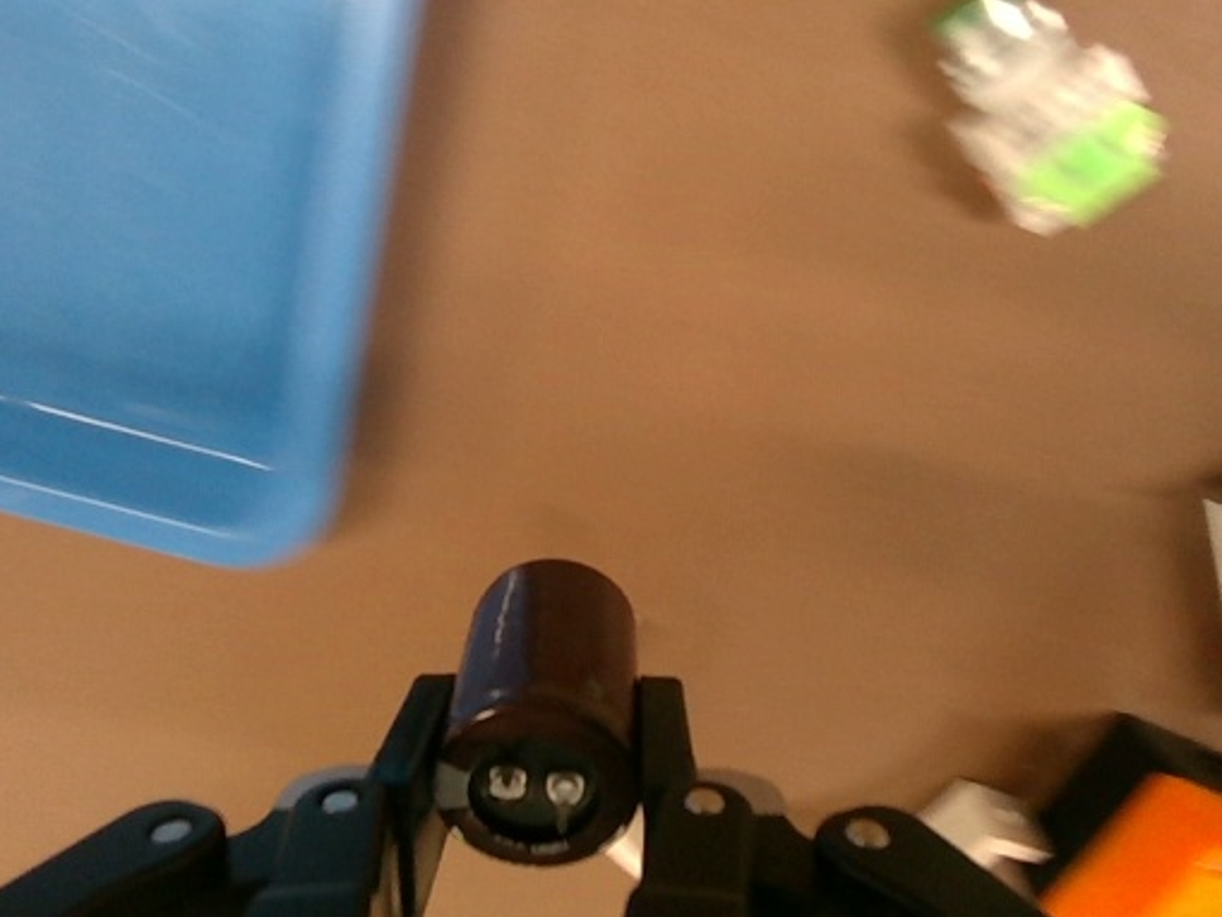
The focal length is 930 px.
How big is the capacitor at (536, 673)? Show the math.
Real span ~ 4.8 cm
Edges: (536, 562), (536, 865)
Apparent span = 865 - 562 = 303 px
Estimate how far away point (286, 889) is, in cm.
9.5
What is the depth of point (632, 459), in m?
0.308
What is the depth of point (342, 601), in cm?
33.5
